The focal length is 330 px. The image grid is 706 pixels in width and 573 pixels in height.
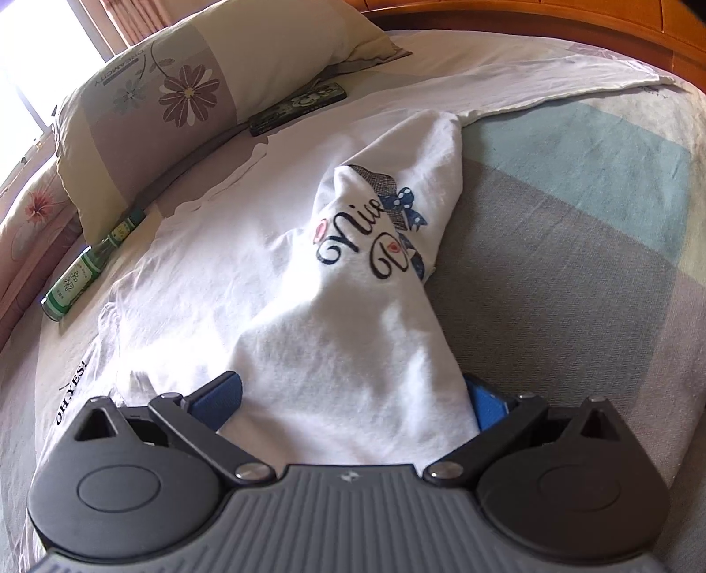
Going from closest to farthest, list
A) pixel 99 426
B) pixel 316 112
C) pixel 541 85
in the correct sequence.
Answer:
pixel 99 426 < pixel 541 85 < pixel 316 112

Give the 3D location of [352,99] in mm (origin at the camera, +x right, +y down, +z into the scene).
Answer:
(5, -297, 430)

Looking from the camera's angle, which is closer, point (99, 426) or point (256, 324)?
point (99, 426)

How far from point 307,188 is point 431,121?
0.142 metres

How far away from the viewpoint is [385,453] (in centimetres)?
12.3

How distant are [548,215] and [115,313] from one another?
44.1cm

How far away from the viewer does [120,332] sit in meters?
0.293

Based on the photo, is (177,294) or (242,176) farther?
(242,176)

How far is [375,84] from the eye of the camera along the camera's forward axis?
432mm

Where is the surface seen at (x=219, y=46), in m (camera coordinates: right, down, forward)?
(-0.215, -0.418, 0.395)

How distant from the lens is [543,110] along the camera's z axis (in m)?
0.260

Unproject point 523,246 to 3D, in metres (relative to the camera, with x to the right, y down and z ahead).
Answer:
(0.114, -0.034, 0.193)

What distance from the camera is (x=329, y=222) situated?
0.537 ft

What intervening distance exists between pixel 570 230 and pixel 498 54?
1.332 feet

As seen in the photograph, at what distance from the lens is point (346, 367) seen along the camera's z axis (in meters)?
0.141

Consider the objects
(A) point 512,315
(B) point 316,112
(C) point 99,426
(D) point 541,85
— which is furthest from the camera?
(B) point 316,112

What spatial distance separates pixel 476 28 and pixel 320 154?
592mm

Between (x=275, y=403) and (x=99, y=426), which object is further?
(x=275, y=403)

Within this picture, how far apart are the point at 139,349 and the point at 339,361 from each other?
9.09 inches

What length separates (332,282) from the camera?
0.480 ft

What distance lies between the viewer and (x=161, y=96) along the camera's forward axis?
0.387 m

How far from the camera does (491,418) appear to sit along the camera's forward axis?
104 millimetres

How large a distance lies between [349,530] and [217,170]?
47.7 centimetres
